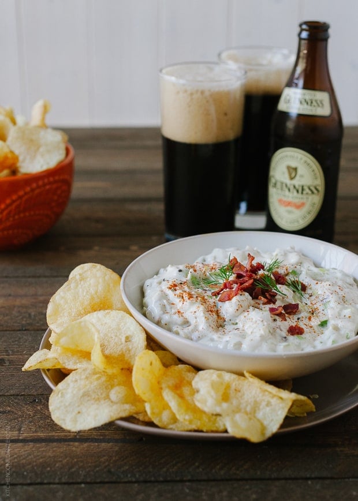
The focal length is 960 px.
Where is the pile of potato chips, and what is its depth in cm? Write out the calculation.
Pixel: (142, 371)
Opposite edges: (48, 323), (276, 429)
Size in the image = sqrt((276 - 48)**2 + (429 - 323)**2) = 251 px
Real size ~ 18.3 cm
Depth = focal length * real size / size in the image = 960 * 18.3 / 251 = 70.0 cm
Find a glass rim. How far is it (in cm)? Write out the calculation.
Pixel: (231, 70)
Opposite edges: (159, 71), (246, 73)
Size in the image = sqrt((246 - 159)**2 + (73 - 71)**2) = 87 px
Real size ~ 8.8 cm
Depth = focal length * real size / size in the image = 960 * 8.8 / 87 = 97.1 cm
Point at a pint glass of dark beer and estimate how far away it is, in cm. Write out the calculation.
Pixel: (257, 124)
Opposite edges: (250, 228), (262, 48)
Size in the image = sqrt((262 - 250)**2 + (228 - 48)**2) = 180 px
Real size ~ 19.2 cm
Depth = focal length * real size / size in the image = 960 * 19.2 / 180 = 102.4 cm
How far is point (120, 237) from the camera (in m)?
1.027
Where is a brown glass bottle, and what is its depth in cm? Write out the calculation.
Pixel: (306, 144)
Opposite edges: (301, 234), (314, 21)
Size in the image = sqrt((314 - 301)**2 + (234 - 21)**2) = 213 px
Real size ~ 20.6 cm
Depth = focal length * real size / size in the image = 960 * 20.6 / 213 = 92.8 cm
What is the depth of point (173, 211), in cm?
99.0
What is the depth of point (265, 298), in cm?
76.4
